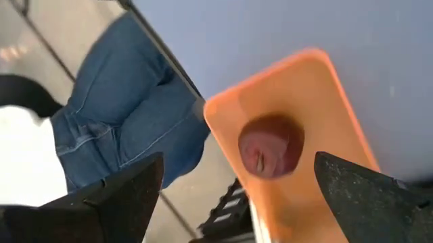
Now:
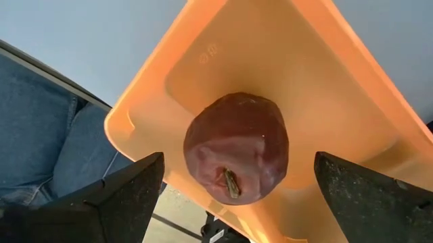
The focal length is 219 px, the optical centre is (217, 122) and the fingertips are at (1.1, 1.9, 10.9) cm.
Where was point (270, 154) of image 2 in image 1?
[288, 154]
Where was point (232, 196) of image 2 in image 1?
[258, 169]
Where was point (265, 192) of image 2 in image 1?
[276, 174]
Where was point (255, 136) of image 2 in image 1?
[283, 140]
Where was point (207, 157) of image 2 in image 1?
[253, 142]
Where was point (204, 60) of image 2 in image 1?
[270, 89]
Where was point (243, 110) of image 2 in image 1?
[281, 123]
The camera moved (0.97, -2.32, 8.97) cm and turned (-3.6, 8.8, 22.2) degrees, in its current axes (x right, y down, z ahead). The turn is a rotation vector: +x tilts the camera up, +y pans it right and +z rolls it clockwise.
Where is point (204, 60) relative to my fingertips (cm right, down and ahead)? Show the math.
In image 1: (270, 89)
Lens distortion: small
Corrected for the turn = (270, 89) rotated by (3.6, -8.8, -22.2) degrees = (218, 65)
Disparity in x = 218 - 204 = 14 px
Pixels from centre = 218 - 217 = 1 px
Depth = (focal length × move right - pixels from centre × move ahead) / disparity = (219 × 0.97 - 1 × 8.97) / 14 = (212.43 - 8.97) / 14 = 203.46 / 14 = 14.5 cm
Right of the camera = (x - centre x) × depth / focal length = (204 - 217) × 14.5 / 219 = -0.9 cm
Down from the camera = (y - centre y) × depth / focal length = (60 - 122) × 14.5 / 219 = -4.1 cm
Offset = (right, down, depth) - fingertips = (-0.9, -4.1, 14.5) - (1.1, 1.9, 10.9) = (-2.0, -6.0, 3.6) cm
Would closing now pinch that exact spot? no
